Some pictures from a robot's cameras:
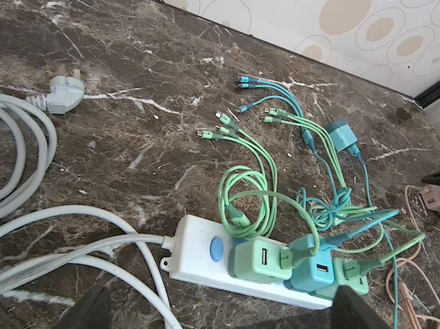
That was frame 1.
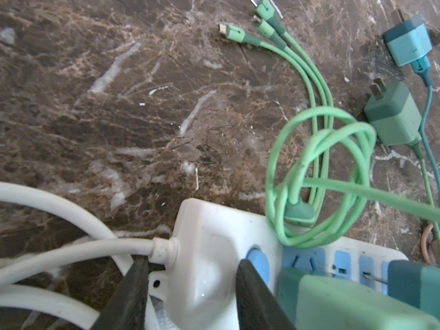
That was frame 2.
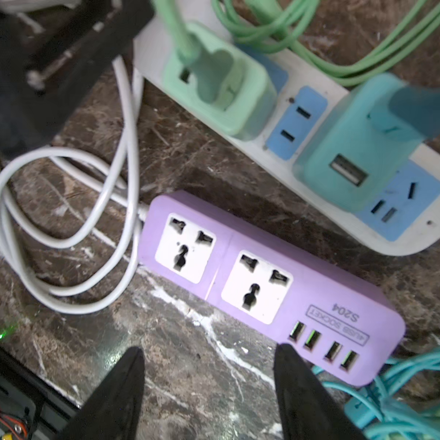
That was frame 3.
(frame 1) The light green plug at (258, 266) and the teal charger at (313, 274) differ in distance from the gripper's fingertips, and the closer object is the light green plug.
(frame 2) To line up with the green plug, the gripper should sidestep right.
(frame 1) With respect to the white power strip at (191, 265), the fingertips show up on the right side of the frame.
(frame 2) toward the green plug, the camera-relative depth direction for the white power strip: farther
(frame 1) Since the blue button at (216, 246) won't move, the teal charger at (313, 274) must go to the left in the image to meet it.
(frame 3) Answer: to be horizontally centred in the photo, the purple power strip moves left.
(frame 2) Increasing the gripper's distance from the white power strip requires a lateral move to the left.
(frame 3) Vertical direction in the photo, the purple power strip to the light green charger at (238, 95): up.
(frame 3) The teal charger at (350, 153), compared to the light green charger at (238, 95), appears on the right side in the image.
